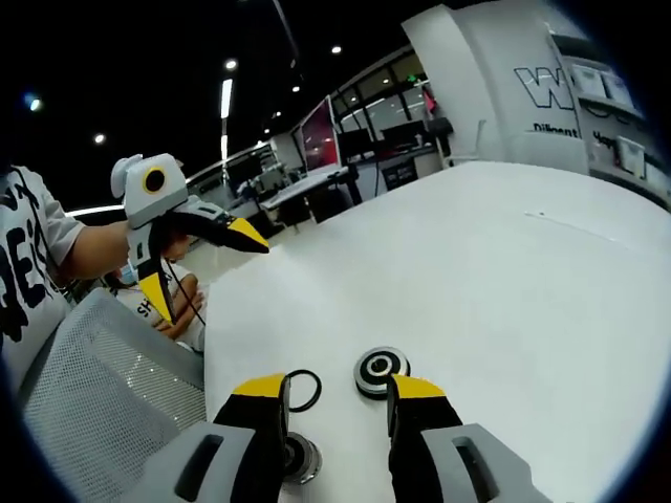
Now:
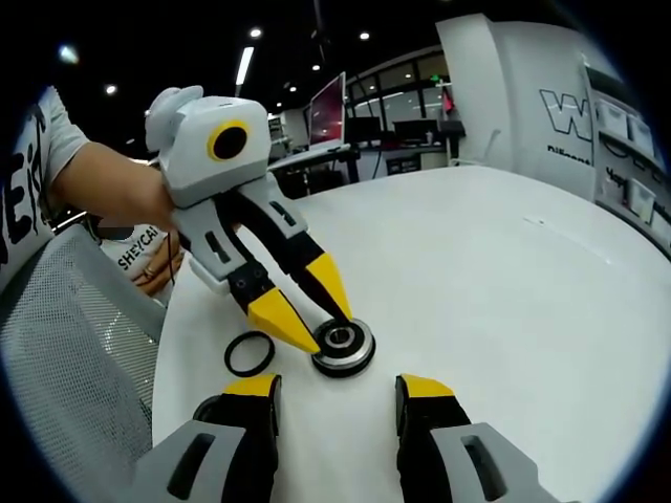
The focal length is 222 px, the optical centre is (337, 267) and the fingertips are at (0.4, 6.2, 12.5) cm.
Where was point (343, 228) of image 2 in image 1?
[352, 252]
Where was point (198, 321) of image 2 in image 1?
[240, 362]
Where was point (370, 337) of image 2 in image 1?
[405, 362]
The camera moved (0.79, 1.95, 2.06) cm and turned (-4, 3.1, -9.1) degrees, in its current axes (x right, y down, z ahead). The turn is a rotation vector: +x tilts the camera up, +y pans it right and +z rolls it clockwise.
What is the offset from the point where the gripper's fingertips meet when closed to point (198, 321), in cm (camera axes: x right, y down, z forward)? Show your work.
Same point in image 1: (240, 362)
Lens distortion: too large to triangulate
Depth by eye: about 19.9 cm
Right of the camera: about -14.9 cm
Down from the camera: about 5.7 cm
Offset = (right, down, depth) - fingertips = (-14.9, 5.7, 19.9) - (0.4, 6.2, 12.5) = (-15.3, -0.5, 7.4) cm
If I closed now, would that point be between the fingertips? no
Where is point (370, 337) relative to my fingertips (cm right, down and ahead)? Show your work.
Same point in image 1: (405, 362)
Lens distortion: too large to triangulate
Depth by eye: about 13.6 cm
Right of the camera: about 2.1 cm
Down from the camera: about 4.5 cm
Offset = (right, down, depth) - fingertips = (2.1, 4.5, 13.6) - (0.4, 6.2, 12.5) = (1.7, -1.7, 1.1) cm
If I closed now, would that point be between the fingertips? maybe
